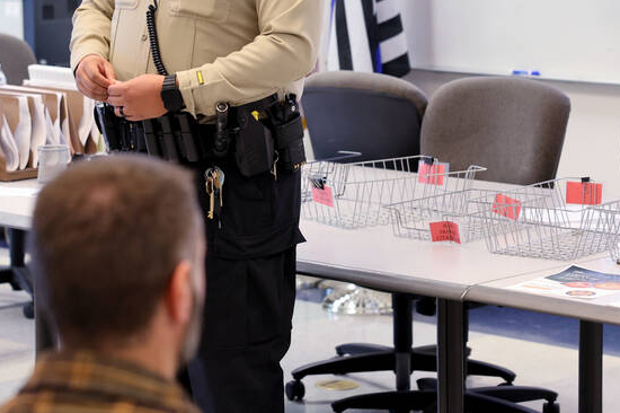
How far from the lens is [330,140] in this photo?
4983mm

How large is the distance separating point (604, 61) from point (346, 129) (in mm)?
1271

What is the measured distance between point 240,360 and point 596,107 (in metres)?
2.79

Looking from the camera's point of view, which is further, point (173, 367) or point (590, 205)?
point (590, 205)

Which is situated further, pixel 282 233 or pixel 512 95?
pixel 512 95

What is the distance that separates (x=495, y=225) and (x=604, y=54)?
88.0 inches

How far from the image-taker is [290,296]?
346 cm

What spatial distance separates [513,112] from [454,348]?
119 centimetres

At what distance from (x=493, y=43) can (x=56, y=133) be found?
2.17 m

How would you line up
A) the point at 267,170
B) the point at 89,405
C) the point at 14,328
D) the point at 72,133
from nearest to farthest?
the point at 89,405 → the point at 267,170 → the point at 72,133 → the point at 14,328

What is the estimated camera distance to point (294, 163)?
133 inches

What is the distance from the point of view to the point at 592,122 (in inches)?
230

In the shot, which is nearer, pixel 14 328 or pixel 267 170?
pixel 267 170

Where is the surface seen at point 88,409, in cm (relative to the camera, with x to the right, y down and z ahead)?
(-19, 17, 134)

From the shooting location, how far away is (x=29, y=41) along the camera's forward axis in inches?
267

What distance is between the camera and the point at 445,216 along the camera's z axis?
3.81 m

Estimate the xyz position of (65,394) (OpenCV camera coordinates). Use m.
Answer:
(-0.21, 0.16, 1.35)

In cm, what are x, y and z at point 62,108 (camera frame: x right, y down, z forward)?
(-69, -27, 447)

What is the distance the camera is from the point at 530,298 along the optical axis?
3.11m

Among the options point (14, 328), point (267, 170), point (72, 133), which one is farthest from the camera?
point (14, 328)

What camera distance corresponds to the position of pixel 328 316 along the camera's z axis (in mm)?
5895

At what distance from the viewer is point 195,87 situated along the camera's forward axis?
129 inches

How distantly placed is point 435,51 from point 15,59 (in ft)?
5.29
